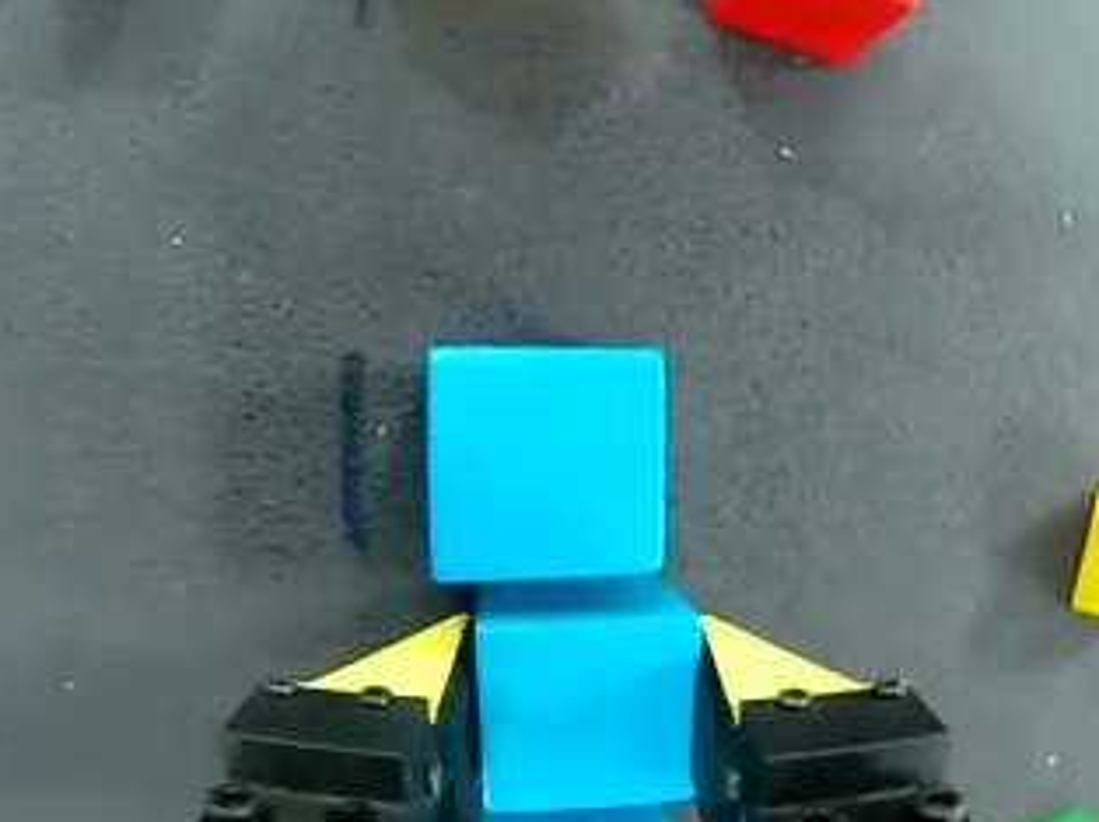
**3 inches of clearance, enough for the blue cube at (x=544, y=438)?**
Yes

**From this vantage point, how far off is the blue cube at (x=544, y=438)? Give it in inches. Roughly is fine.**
4 inches

